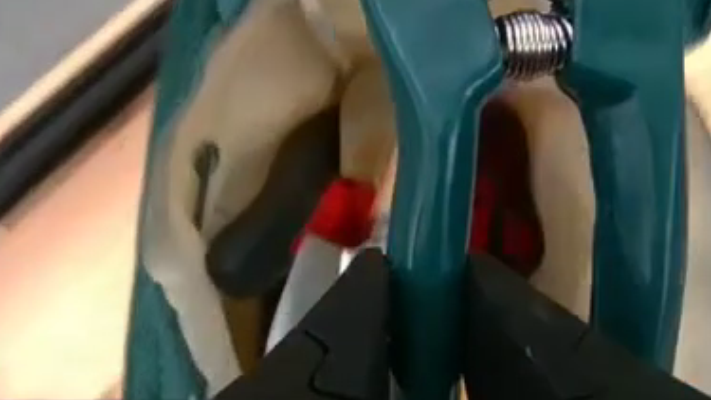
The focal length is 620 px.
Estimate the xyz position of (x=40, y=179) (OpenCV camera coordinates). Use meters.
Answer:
(-0.163, -0.011, 0.321)

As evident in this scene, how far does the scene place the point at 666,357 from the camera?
103 mm

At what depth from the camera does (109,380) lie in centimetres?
28.5

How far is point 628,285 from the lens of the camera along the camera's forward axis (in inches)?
4.05

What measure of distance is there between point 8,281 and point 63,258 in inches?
1.07

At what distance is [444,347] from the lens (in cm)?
9.5

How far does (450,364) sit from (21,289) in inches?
10.67

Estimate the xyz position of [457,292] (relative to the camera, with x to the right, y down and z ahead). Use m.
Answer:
(0.016, 0.014, 0.096)

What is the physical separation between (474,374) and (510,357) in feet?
0.05

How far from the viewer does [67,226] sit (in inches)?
12.34

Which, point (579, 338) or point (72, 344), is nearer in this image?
point (579, 338)

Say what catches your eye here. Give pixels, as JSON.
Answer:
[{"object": "open bag", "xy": [205, 190]}, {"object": "pruning shears", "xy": [520, 76]}]

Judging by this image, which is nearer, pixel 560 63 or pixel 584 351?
pixel 584 351

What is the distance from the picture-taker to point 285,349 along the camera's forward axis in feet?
0.23

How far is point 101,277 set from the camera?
0.30m

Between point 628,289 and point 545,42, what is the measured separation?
0.04 m

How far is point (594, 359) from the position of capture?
0.07 meters

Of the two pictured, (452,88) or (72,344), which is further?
(72,344)
